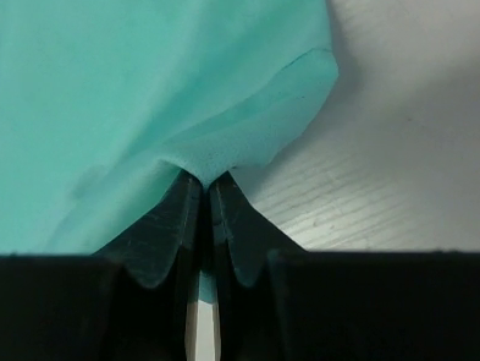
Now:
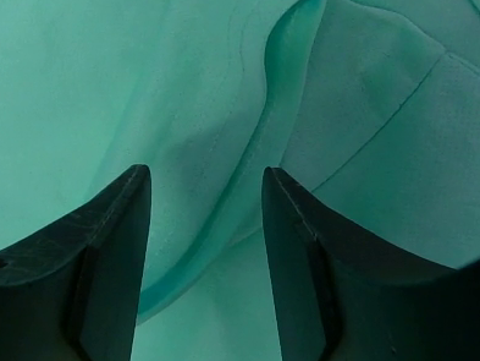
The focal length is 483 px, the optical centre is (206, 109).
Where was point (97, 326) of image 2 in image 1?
on the gripper
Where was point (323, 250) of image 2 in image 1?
on the gripper
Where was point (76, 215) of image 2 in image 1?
on the gripper
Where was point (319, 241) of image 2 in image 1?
on the gripper
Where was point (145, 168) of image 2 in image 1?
on the gripper
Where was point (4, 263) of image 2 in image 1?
on the gripper
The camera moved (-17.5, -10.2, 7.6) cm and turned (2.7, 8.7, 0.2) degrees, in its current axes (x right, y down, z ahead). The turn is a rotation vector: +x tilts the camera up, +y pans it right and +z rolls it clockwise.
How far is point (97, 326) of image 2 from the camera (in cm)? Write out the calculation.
In image 1: it moves with the camera, so can't triangulate
Depth ≈ 8.5 cm
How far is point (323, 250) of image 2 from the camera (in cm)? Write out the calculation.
In image 1: it moves with the camera, so can't triangulate
Depth ≈ 8.0 cm
